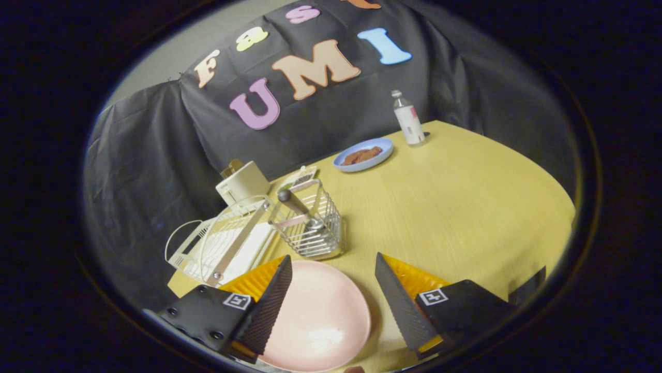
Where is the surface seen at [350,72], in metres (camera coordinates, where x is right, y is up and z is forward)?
(0.067, 0.648, 0.592)

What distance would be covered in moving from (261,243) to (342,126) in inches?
27.50

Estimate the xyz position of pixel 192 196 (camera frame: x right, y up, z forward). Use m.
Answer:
(-0.853, -0.018, 0.734)

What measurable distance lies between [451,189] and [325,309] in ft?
0.905

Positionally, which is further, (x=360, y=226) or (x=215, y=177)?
(x=215, y=177)

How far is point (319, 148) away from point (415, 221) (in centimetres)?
74.5

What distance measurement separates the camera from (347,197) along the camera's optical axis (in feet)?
1.171

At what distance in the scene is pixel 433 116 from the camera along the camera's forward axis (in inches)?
23.91

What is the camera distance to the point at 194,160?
2.532ft

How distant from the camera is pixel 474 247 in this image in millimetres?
136

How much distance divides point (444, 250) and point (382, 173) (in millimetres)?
261

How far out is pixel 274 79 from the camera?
0.643 m

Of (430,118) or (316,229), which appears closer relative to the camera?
(316,229)

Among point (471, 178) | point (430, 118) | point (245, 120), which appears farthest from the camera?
point (245, 120)

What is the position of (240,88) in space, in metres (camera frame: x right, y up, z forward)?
(-0.555, 0.697, 0.673)

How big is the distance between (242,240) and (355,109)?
29.74 inches

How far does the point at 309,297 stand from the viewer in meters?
0.172

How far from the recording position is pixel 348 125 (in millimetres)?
762

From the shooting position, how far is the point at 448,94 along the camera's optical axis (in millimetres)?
507

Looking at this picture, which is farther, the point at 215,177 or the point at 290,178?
the point at 215,177

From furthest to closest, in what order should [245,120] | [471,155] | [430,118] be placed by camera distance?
1. [245,120]
2. [430,118]
3. [471,155]

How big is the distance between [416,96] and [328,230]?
29.89 inches

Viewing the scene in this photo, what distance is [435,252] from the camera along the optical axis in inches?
6.37
